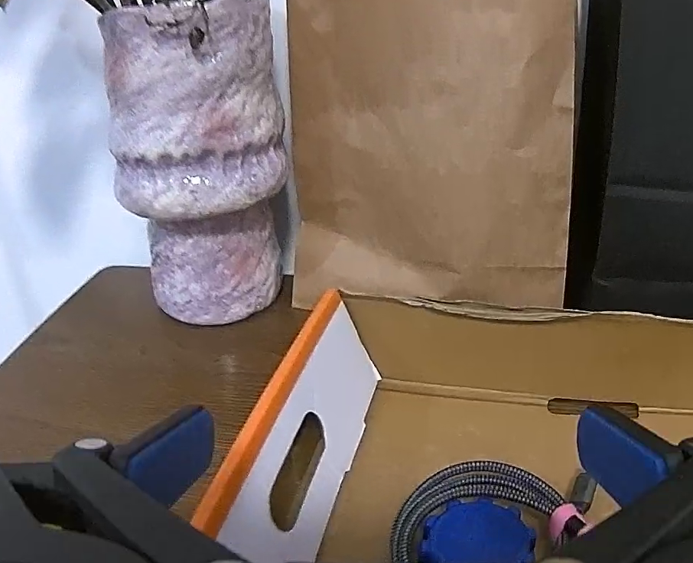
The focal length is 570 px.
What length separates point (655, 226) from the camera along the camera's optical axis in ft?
1.061

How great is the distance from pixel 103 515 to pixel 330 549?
8.08 inches

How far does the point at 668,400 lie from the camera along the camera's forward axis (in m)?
0.312

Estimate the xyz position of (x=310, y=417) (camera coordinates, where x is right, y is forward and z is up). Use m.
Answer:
(-0.019, 0.279, -0.067)

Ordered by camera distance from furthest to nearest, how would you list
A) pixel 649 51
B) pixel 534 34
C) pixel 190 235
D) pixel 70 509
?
pixel 190 235 > pixel 534 34 > pixel 649 51 > pixel 70 509

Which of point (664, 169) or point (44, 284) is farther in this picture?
point (44, 284)

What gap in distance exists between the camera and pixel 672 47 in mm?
275

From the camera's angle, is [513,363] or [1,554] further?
[513,363]

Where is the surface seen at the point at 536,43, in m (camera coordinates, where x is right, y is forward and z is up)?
(0.123, 0.339, 0.158)

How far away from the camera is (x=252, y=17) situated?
347mm

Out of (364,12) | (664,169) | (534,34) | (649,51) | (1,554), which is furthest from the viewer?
(364,12)

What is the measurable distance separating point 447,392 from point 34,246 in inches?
19.83

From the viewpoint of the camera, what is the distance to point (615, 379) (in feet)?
1.033

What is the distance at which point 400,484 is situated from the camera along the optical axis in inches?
11.34

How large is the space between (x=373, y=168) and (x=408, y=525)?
0.812ft

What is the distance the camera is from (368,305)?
33.4cm

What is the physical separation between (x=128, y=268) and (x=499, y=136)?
1.205ft

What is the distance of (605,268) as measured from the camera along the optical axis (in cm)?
34.4

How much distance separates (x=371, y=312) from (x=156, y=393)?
0.157 meters

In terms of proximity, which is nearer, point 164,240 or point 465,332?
point 465,332

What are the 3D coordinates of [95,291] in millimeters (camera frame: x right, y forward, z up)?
(-232, 493, -10)

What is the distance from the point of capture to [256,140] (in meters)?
0.379

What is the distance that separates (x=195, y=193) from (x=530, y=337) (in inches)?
9.13
